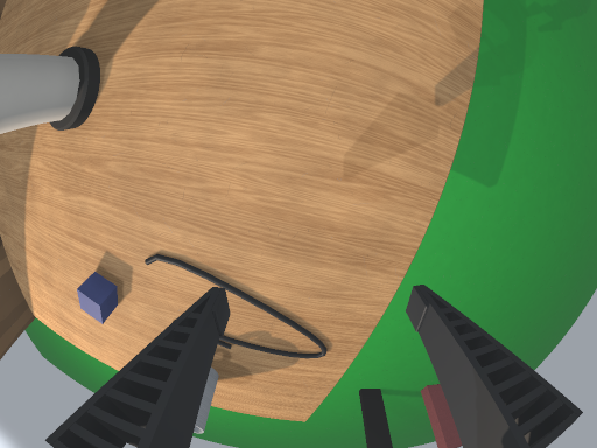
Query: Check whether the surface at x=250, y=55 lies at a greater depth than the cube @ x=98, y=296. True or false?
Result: False.
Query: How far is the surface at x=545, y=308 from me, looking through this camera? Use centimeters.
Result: 136 cm.
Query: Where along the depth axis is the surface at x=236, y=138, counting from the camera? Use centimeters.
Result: 18 cm.
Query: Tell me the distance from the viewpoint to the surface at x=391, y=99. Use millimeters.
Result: 160 mm.
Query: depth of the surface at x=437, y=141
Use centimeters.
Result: 17 cm.
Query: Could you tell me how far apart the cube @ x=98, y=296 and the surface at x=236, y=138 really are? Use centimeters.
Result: 25 cm.
